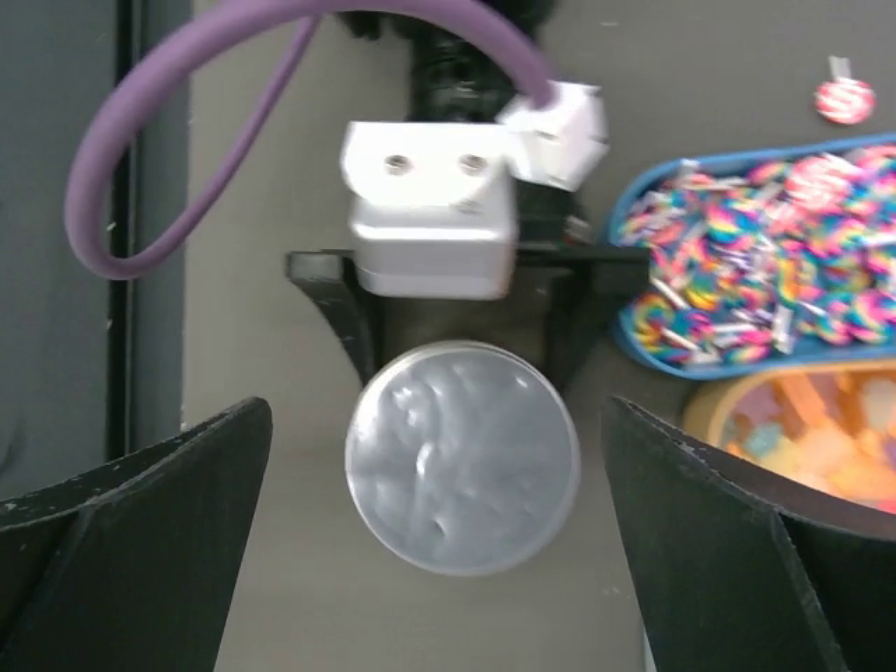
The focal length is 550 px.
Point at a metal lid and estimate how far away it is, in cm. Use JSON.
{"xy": [462, 444], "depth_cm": 19.6}
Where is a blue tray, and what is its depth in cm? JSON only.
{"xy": [809, 350], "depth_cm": 26.5}
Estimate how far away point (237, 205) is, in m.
0.297
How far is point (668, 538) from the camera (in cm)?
10.5
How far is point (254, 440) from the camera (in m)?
0.134
